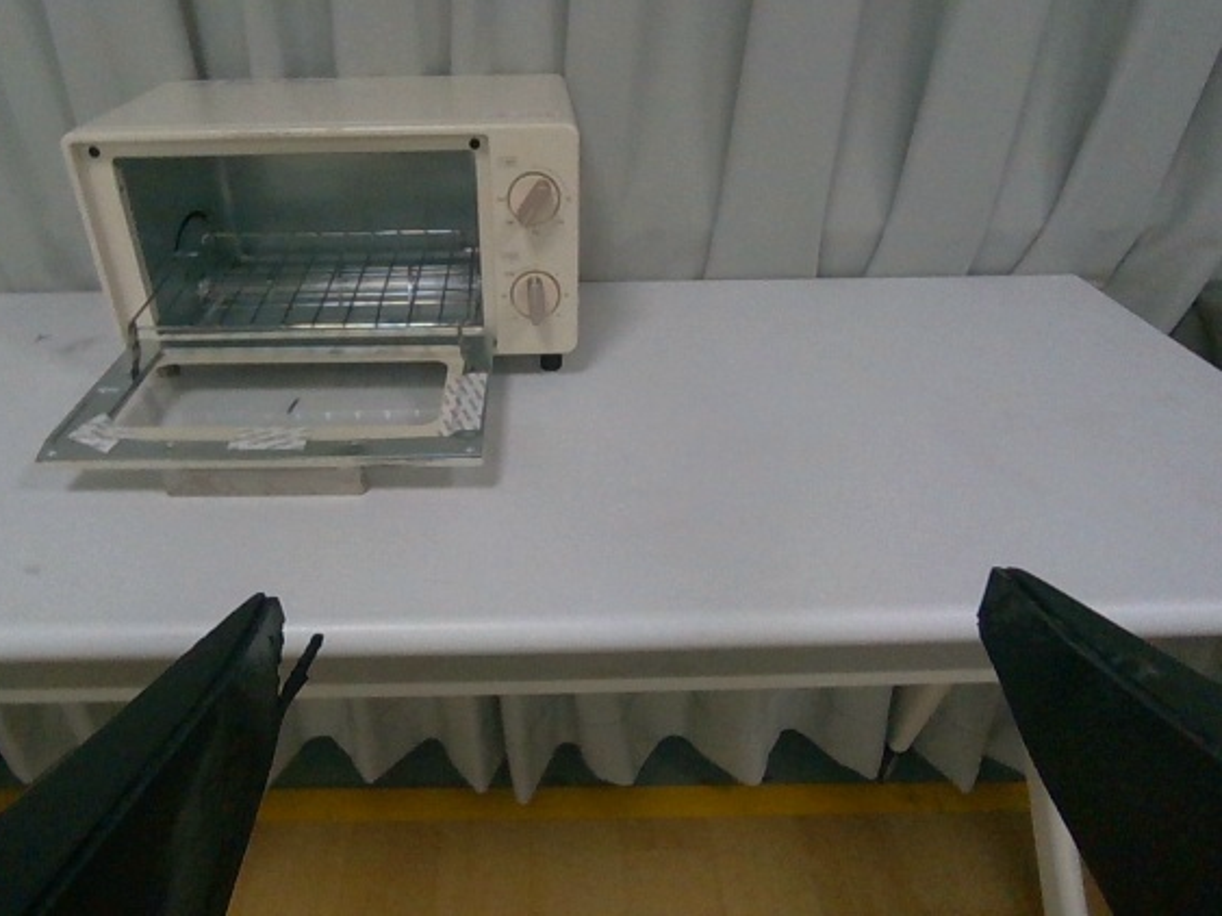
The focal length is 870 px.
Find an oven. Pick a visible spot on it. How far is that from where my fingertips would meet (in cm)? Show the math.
Where the fingertips would meet: pixel (596, 599), depth ≈ 10.0 cm
Oven: pixel (322, 252), depth ≈ 79.0 cm
Ahead = object depth - fingertip depth = 79.0 - 10.0 = 69.0 cm
Right of the fingertips ≈ -19.7 cm
Down from the fingertips ≈ -16.2 cm
Total distance = sqrt(ahead^2 + right^2 + down^2) = sqrt(69.0^2 + (-19.7)^2 + (-16.2)^2) = 73.6 cm
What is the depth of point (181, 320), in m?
0.70
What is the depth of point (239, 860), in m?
0.09
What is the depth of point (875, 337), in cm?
77.3
